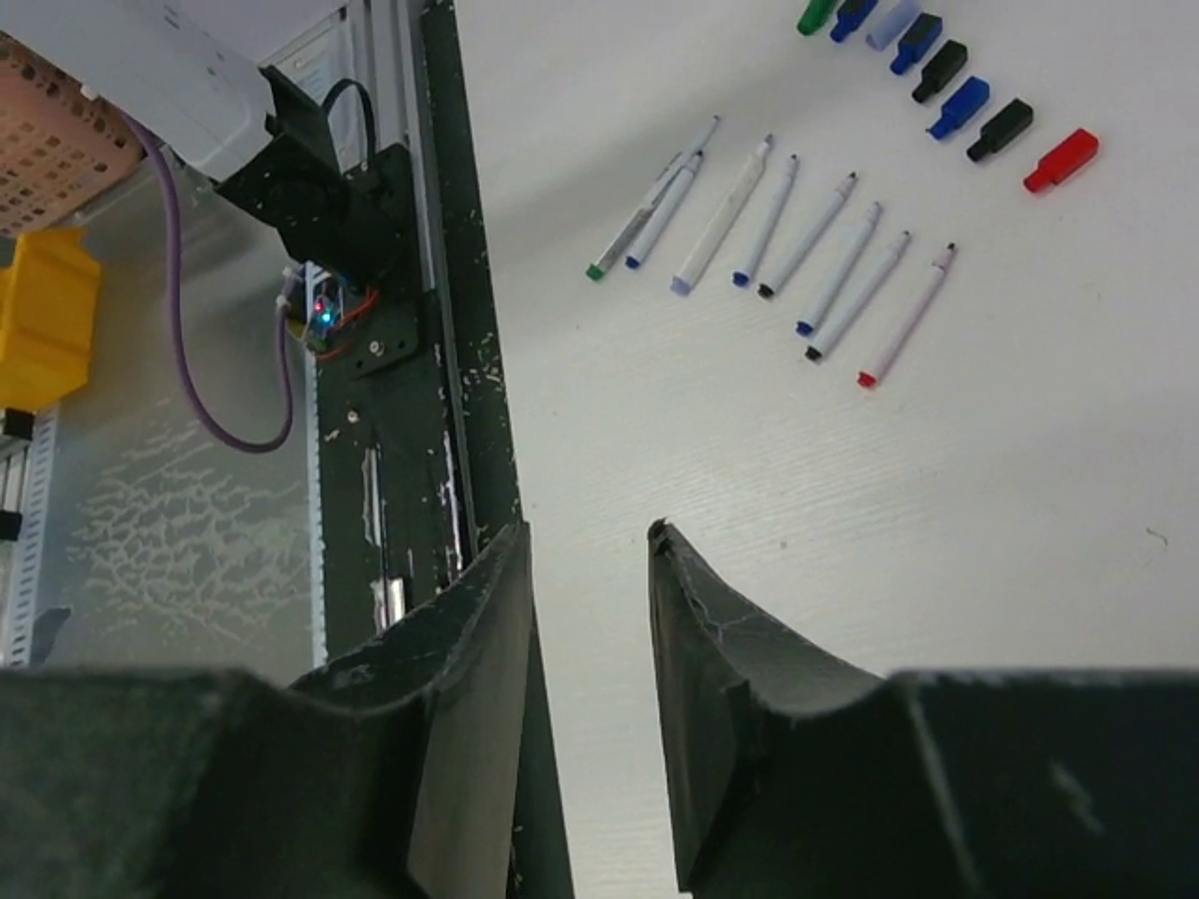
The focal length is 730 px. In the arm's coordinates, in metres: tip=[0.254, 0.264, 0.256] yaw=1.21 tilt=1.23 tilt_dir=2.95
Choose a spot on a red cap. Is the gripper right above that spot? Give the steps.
Red cap: at (1076, 150)
Going straight down, the gripper lands at: (806, 620)
Gap right in the image ~ 0.151 m
Gap up in the image ~ 0.220 m
Image right, in the arm's axes = (cos(yaw), sin(yaw)) = (cos(1.21), sin(1.21)) = (0.353, 0.936)
Image up, in the arm's axes = (-sin(yaw), cos(yaw)) = (-0.936, 0.353)
Move = gap right * image right + gap up * image up = 0.151 * (0.353, 0.936) + 0.220 * (-0.936, 0.353) = (-0.153, 0.219) m
New position = tip + move = (0.254, 0.264) + (-0.153, 0.219) = (0.101, 0.483) m
Distance to move = sqrt((-0.153)**2 + 0.219**2) = 0.267 m
Lined up (within 0.02 m)? 0.267 >= 0.02, so no
